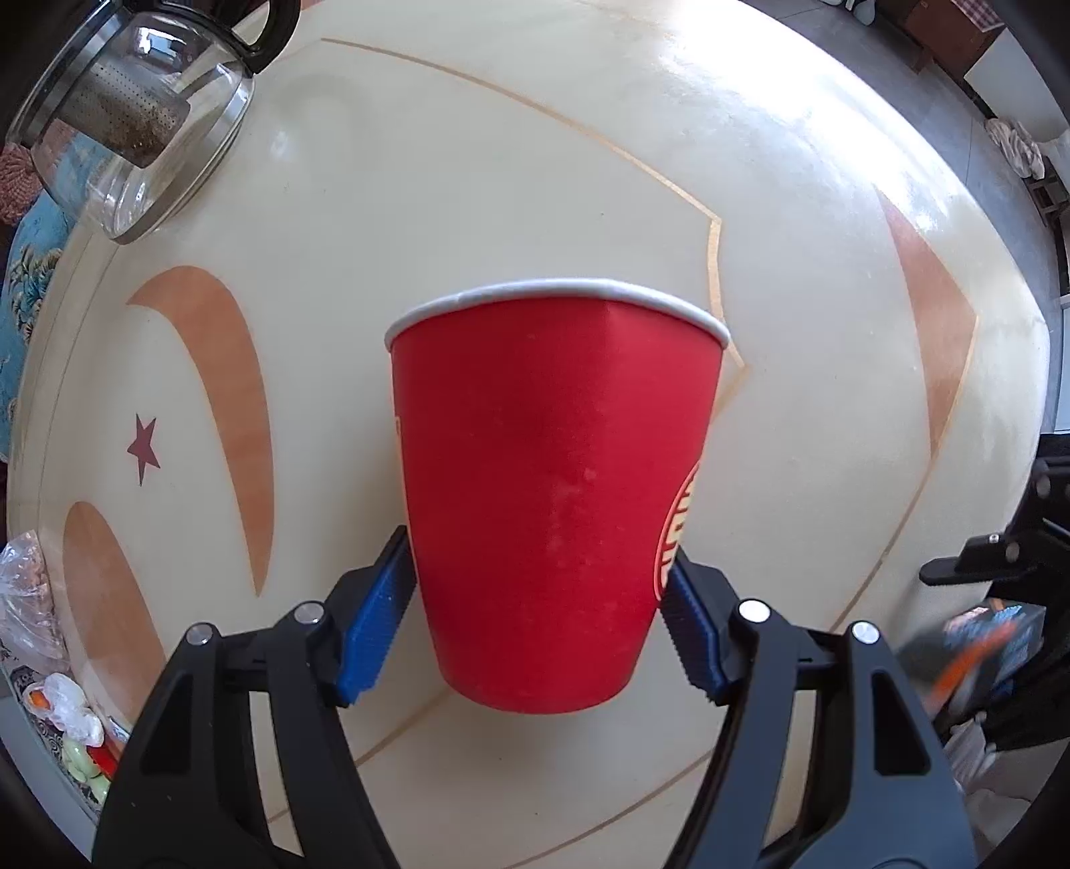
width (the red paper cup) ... 64 mm
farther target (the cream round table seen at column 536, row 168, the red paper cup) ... The cream round table
